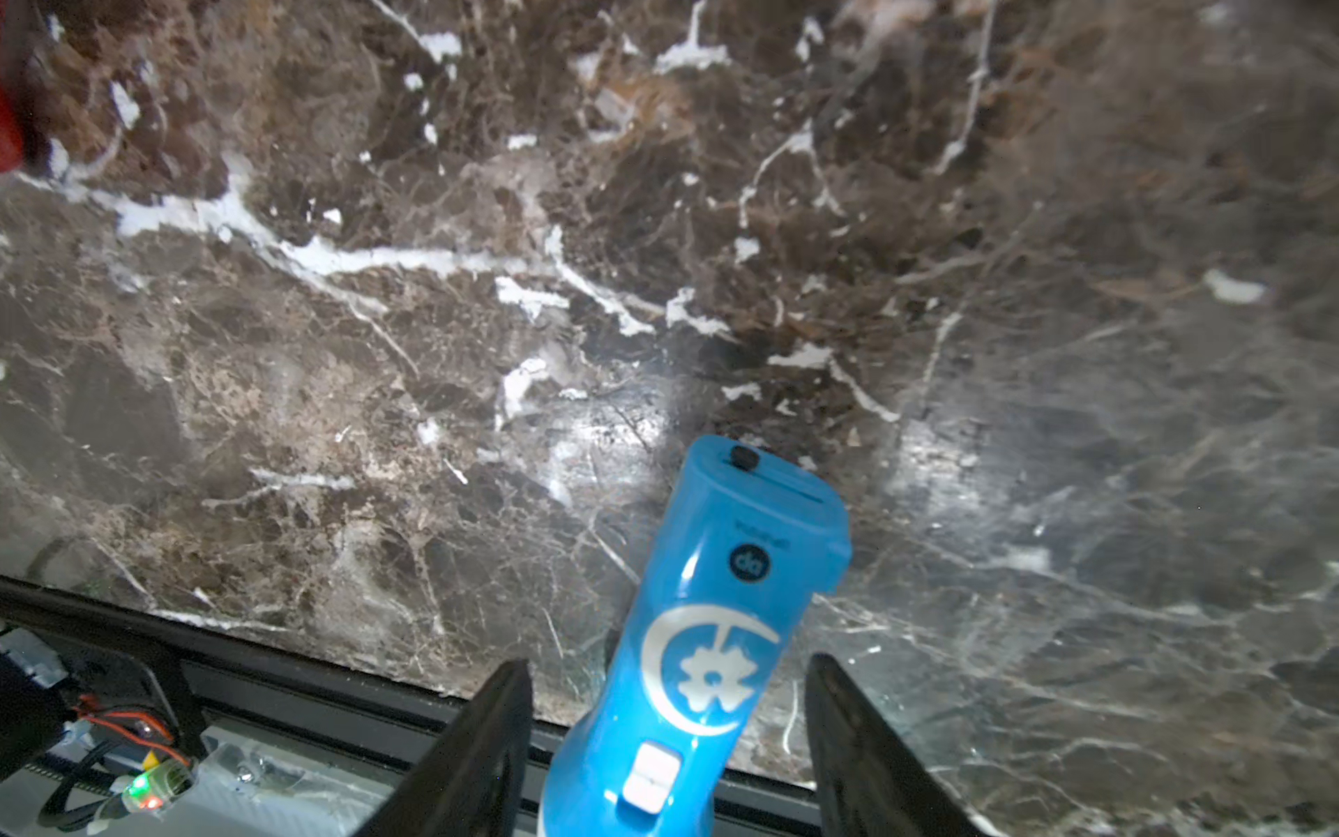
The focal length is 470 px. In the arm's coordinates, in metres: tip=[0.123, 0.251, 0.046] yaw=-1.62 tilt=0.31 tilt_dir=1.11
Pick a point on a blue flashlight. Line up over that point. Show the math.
Blue flashlight: at (726, 615)
Spot straight below the gripper: (677, 663)
Gap right in the picture: about 0.010 m
Gap up in the picture: about 0.013 m
Picture right, in the arm's axes = (cos(yaw), sin(yaw)) = (cos(-1.62), sin(-1.62)) = (-0.049, -0.999)
Picture up, in the arm's axes = (-sin(yaw), cos(yaw)) = (0.999, -0.049)
Move = gap right * picture right + gap up * picture up = 0.010 * (-0.049, -0.999) + 0.013 * (0.999, -0.049) = (0.012, -0.011) m
New position = tip + move = (0.123, 0.251) + (0.012, -0.011) = (0.135, 0.240) m
Distance to move = sqrt(0.012^2 + (-0.011)^2) = 0.016 m
Lined up to begin with (within 0.02 m)? 0.016 < 0.02, so yes
